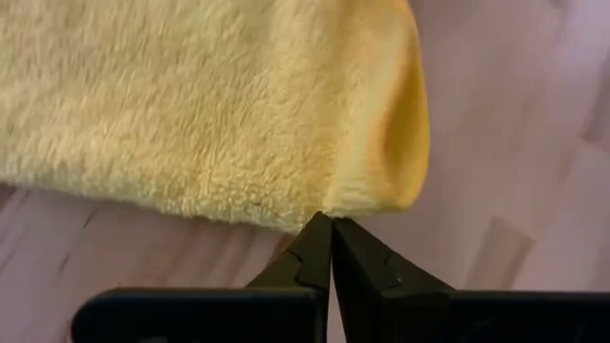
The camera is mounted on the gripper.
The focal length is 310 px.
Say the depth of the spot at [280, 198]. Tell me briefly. Roughly 10.8 centimeters from the viewpoint.
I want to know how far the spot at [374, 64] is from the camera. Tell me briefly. About 11.1 centimeters.
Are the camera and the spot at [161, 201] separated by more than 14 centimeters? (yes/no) No
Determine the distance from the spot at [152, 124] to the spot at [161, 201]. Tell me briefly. approx 2.7 centimeters
